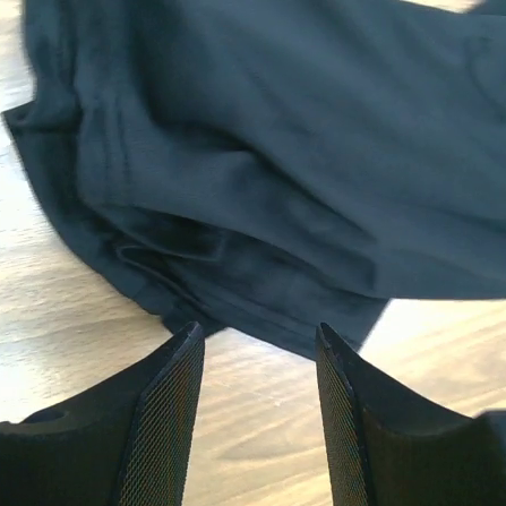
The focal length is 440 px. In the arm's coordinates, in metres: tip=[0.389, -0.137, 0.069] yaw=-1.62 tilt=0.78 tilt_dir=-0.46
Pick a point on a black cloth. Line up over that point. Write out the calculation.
Black cloth: pixel (271, 169)
Spot straight below the gripper: (227, 308)
Offset right in the picture ≈ 0.017 m
Offset up in the picture ≈ 0.056 m
Picture right, in the arm's axes = (cos(yaw), sin(yaw)) = (cos(-1.62), sin(-1.62)) = (-0.049, -0.999)
Picture up, in the arm's axes = (-sin(yaw), cos(yaw)) = (0.999, -0.049)
Move = offset right × picture right + offset up × picture up = 0.017 × (-0.049, -0.999) + 0.056 × (0.999, -0.049) = (0.055, -0.020) m
Goal = tip + move = (0.389, -0.137) + (0.055, -0.020) = (0.444, -0.157) m
Distance to move = √(0.055² + (-0.020)²) = 0.059 m
Lined up to begin with (within 0.02 m)? 0.059 ≥ 0.02, so no
